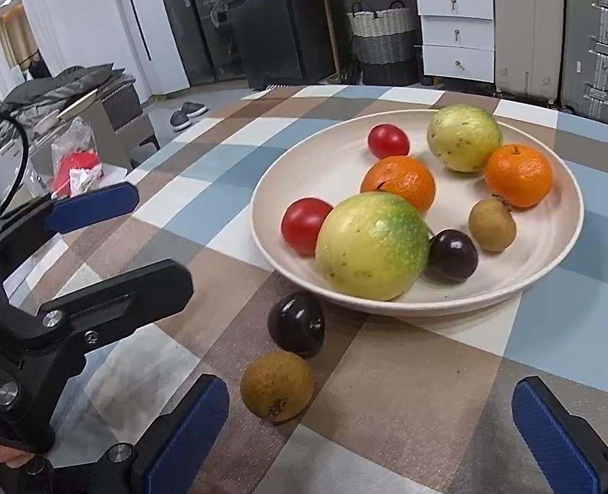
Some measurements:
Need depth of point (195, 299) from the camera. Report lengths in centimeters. 20.4
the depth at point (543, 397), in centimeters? 7.6
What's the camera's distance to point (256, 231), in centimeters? 18.9
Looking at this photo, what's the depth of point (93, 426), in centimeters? 15.4
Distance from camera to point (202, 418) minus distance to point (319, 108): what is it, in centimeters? -29.2
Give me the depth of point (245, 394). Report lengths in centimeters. 12.2
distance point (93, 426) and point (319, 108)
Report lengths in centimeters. 37.0
